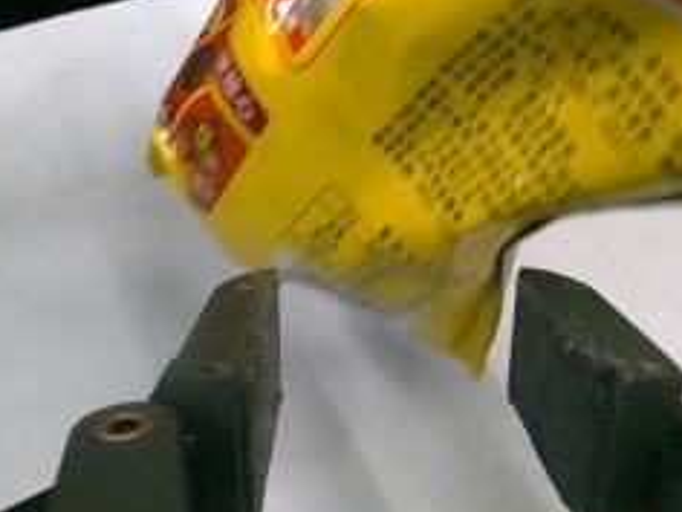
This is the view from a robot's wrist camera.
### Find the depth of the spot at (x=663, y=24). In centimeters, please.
8.7 cm.

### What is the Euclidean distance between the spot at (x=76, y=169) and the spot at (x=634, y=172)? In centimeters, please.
21.6 cm.

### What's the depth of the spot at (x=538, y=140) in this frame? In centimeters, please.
10.1 cm.

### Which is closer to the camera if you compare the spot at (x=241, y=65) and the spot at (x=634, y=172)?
The spot at (x=634, y=172).

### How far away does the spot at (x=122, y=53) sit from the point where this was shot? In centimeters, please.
30.5 cm.

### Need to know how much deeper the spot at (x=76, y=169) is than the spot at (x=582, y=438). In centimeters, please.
17.4 cm.

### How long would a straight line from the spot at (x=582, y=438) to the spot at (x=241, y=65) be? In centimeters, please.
9.1 cm.

